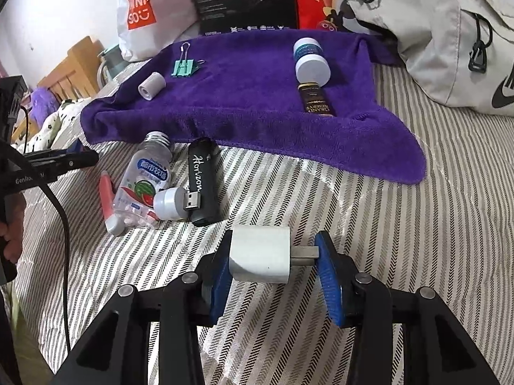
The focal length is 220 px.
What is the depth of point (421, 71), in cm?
19.6
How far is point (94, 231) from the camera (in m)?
0.15
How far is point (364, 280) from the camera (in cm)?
7.3
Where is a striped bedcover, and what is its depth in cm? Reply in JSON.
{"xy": [440, 223], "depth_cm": 12.6}
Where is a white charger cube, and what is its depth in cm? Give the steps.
Position in the image: (259, 257)
Edge pixels: (229, 253), (290, 255)
Apparent span = √((290 − 229)² + (255 − 253)²) = 61 px
Real span ≈ 2.8 cm
Distance = focal length × real span ÷ apparent span = 220 × 2.8 ÷ 61 = 10.1 cm
